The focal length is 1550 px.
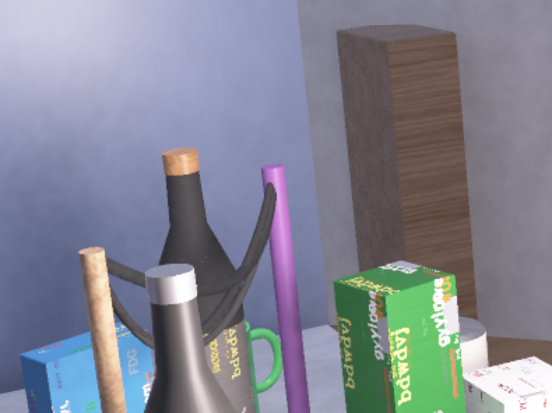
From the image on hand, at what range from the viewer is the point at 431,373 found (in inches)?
46.82

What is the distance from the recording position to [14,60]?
1.64 m

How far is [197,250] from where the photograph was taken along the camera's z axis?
1.31 meters

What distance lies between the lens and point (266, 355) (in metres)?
1.70

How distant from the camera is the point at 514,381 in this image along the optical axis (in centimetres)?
121.5

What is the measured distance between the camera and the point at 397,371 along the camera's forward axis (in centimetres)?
117.0
